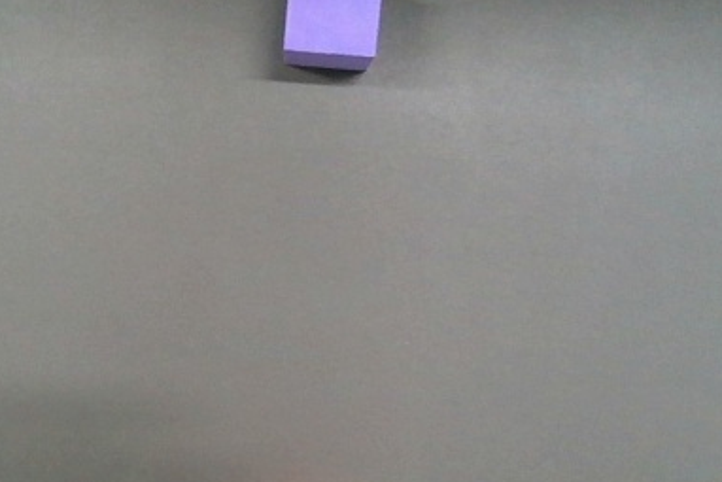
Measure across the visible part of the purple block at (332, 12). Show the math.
Physical span: about 5.9 cm
Endpoints: (288, 9), (379, 17)
Apparent span = sqrt((379 - 288)^2 + (17 - 9)^2) = 91 px
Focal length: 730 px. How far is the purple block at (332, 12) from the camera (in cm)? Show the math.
Distance from the camera = focal length * physical span / apparent span = 730 * 5.9 / 91 = 47.3 cm
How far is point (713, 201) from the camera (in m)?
0.55
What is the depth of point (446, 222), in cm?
55.5
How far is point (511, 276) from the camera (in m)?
0.56
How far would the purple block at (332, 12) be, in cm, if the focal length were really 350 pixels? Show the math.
Distance from the camera = focal length * physical span / apparent span = 350 * 5.9 / 91 = 22.7 cm
